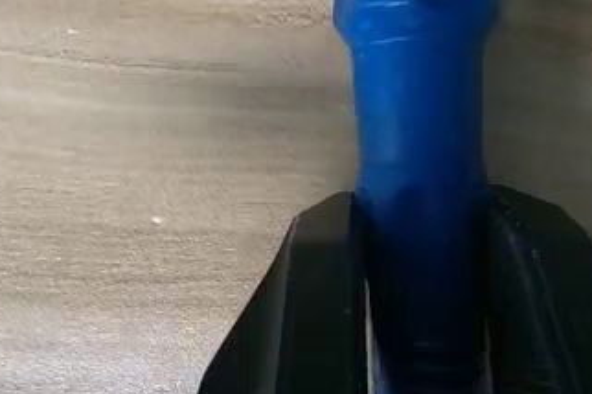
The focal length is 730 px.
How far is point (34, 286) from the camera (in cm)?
10.8
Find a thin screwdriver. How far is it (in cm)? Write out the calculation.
Position in the image: (414, 91)
Edge pixels: (357, 186), (486, 186)
Span in pixels = 486 − 357 = 129 px
True span ≈ 1.6 cm
Depth = focal length × true span / span in pixels = 730 × 1.6 / 129 = 9.1 cm
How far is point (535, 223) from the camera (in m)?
0.081
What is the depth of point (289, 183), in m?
0.111
